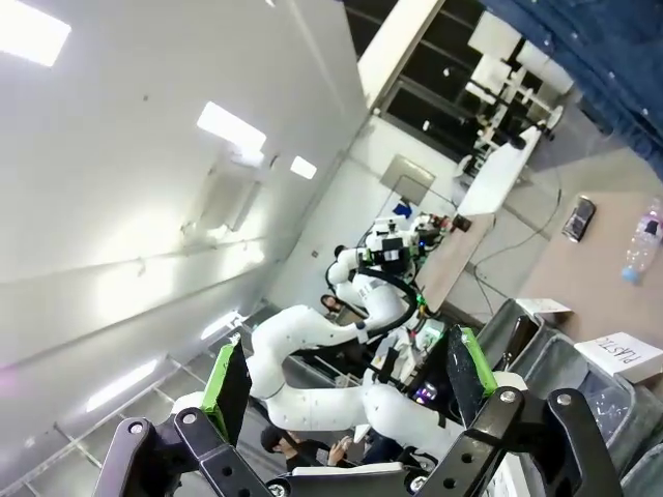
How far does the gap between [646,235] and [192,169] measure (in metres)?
2.577

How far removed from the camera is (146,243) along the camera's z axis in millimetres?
2445

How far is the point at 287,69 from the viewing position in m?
2.863

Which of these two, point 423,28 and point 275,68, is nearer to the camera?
point 275,68

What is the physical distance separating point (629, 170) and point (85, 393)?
14.322 ft

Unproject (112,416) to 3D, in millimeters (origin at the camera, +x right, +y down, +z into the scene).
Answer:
(-2015, 1466, 2857)

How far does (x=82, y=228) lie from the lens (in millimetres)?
1750

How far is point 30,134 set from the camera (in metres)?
1.138

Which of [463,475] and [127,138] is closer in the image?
[463,475]

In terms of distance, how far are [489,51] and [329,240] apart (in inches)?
143.55

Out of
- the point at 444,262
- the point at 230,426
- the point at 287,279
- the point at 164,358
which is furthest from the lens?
the point at 287,279

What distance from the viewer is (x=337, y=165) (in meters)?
5.773

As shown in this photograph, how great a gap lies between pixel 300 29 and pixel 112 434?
3766mm

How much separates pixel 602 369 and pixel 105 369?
3.245 m

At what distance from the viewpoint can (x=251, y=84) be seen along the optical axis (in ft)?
8.350

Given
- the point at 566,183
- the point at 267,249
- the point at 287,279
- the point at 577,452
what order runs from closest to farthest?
the point at 577,452, the point at 566,183, the point at 267,249, the point at 287,279

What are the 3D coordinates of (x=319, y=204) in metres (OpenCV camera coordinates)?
(-0.191, -0.821, 5.876)

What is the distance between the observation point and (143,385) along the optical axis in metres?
3.356

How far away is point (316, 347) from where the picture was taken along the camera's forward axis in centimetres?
100.5

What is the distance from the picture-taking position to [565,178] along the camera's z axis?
293.3 cm

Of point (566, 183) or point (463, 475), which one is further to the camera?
point (566, 183)

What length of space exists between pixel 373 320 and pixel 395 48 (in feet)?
18.324

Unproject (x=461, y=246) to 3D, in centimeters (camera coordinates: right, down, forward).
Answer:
(78.6, -6.2, 221.0)
